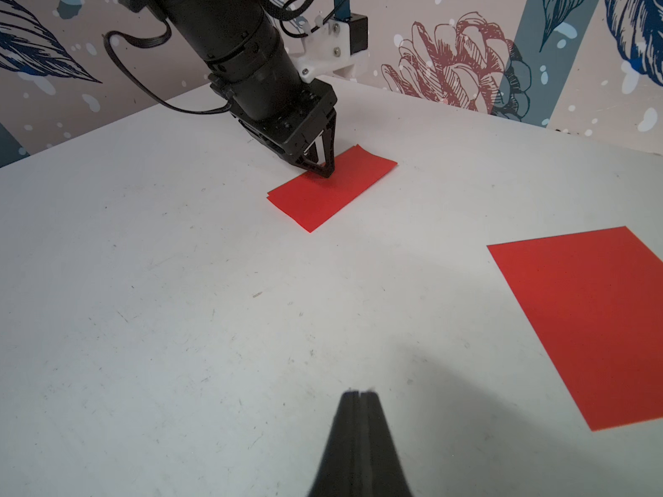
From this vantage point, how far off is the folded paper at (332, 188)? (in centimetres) 32.9
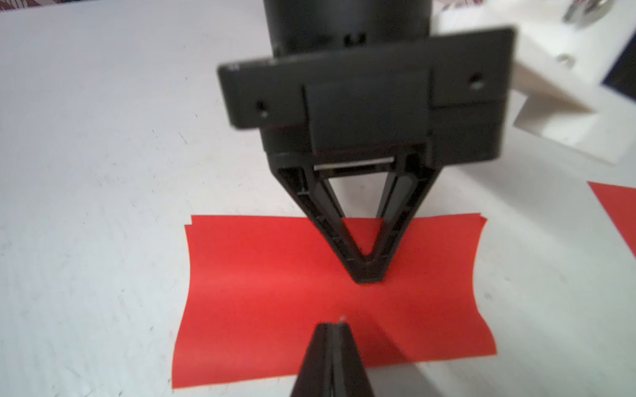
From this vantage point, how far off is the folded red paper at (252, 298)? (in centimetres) 13.9
